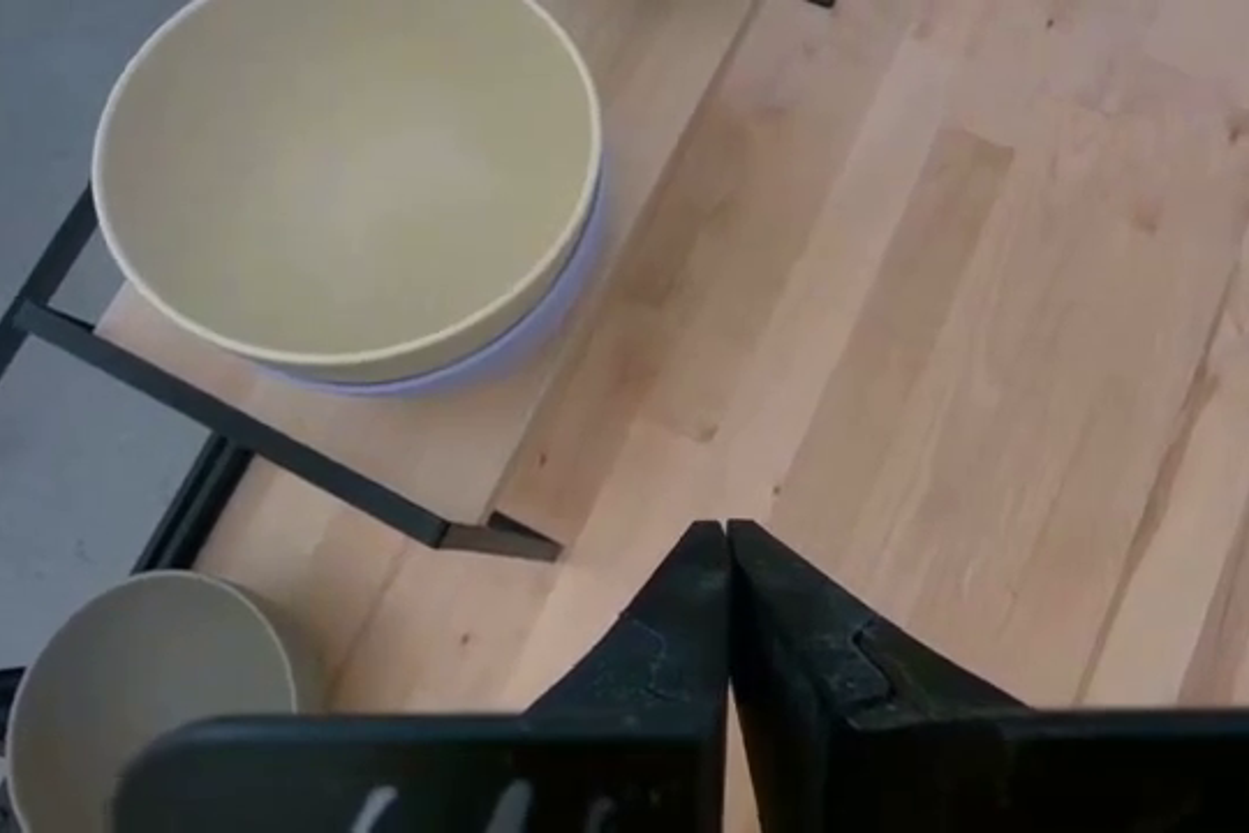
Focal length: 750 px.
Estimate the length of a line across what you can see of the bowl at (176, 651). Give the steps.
Actual size ~ 15.0 cm
Opposite edges: (8, 766), (277, 611)
Size in pixels = sqrt((277 - 8)**2 + (766 - 611)**2) = 310 px
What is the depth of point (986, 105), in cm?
47.3
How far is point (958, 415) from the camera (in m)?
0.435
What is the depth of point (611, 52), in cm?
33.2
